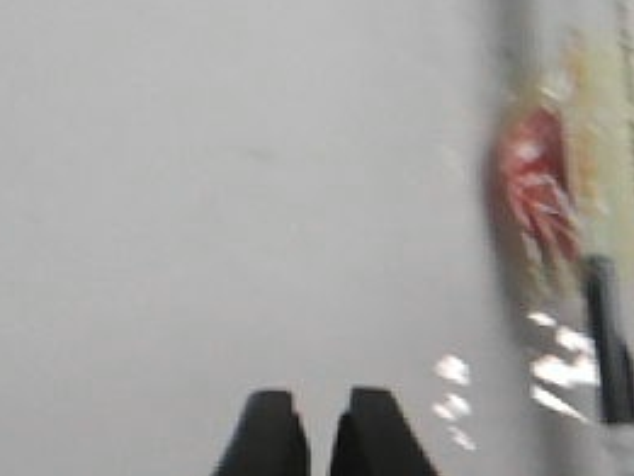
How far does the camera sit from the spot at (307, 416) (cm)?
Around 10.6 cm
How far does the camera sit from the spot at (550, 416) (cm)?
Around 23.1 cm
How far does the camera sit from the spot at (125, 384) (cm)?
Around 19.5 cm
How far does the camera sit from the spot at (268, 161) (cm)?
Around 21.1 cm
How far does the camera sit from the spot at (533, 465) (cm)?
Around 22.7 cm
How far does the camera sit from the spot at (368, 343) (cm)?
Around 21.5 cm
